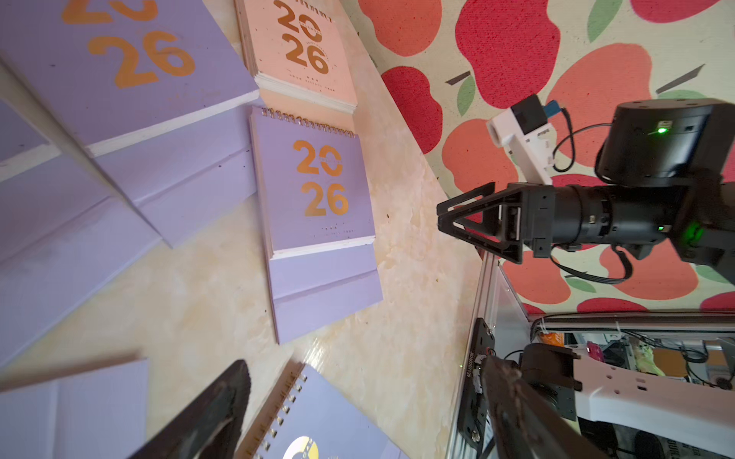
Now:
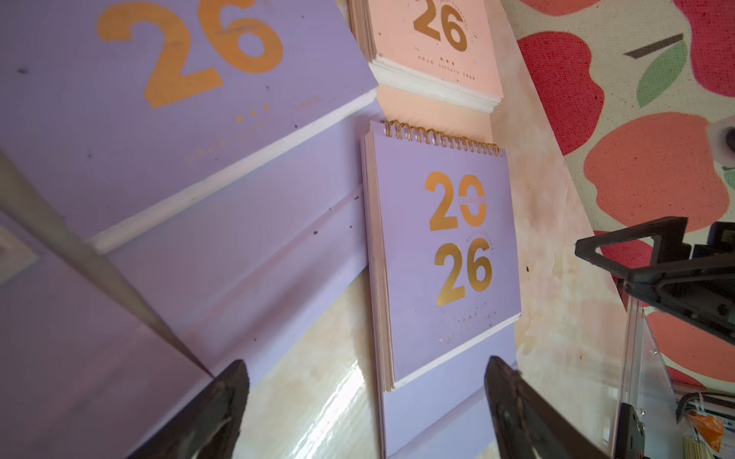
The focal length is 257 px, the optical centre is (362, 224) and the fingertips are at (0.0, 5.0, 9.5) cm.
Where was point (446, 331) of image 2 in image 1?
[311, 232]
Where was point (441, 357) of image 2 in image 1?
[309, 246]
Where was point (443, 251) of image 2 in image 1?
[308, 185]
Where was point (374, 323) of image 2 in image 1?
[262, 224]
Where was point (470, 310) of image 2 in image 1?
[331, 224]
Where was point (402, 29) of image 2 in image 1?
[277, 58]
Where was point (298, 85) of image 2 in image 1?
[205, 84]
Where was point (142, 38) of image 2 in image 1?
[111, 54]
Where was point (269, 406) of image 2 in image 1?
[194, 257]
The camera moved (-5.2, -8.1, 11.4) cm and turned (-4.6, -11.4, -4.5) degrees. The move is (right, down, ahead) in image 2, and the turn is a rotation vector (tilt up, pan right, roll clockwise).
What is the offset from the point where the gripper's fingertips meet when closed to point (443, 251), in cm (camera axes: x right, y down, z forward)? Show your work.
Same point in image 1: (308, 185)
Lens distortion: small, but non-square pixels can throw off triangulation
Depth ≈ 17.2 cm
Right of the camera = (x − centre x) × depth / focal length = (443 − 362) × 17.2 / 257 = 5.4 cm
Down from the camera = (y − centre y) × depth / focal length = (251 − 224) × 17.2 / 257 = 1.8 cm
From the fingertips = (right, down, depth) − fingertips = (5.4, 1.8, 17.2) − (0.0, 5.0, 9.5) = (5.4, -3.2, 7.7) cm
Would the fingertips close on that exact spot? no
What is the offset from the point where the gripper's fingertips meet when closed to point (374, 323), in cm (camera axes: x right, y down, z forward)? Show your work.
Same point in image 1: (262, 224)
Lens distortion: small
With the camera's turn undone = (262, 224) rotated by (4.6, 11.4, 4.5) degrees = (318, 198)
Parallax in y = 198 − 323 = -125 px
Pixels from centre = 198 − 224 = -26 px
Depth = (focal length × move down − pixels from centre × move ahead) / parallax = (257 × (-8.1) − (-26) × 11.4) / (-125) = (-2081.7 − (-296.4)) / (-125) = -1785.3 / (-125) = 14.3 cm
Right of the camera ≈ 0.6 cm
Down from the camera ≈ 5.1 cm
From the fingertips = (right, down, depth) − fingertips = (0.6, 5.1, 14.3) − (0.0, 5.0, 9.5) = (0.6, 0.1, 4.8) cm
Would the fingertips close on that exact spot? no
